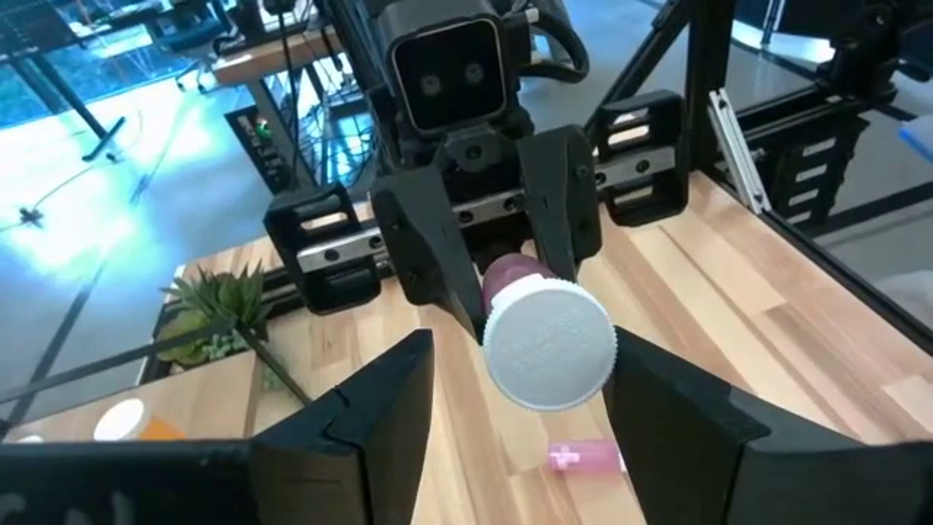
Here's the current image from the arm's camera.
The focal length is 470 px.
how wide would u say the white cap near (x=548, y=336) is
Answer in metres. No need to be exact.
0.03 metres
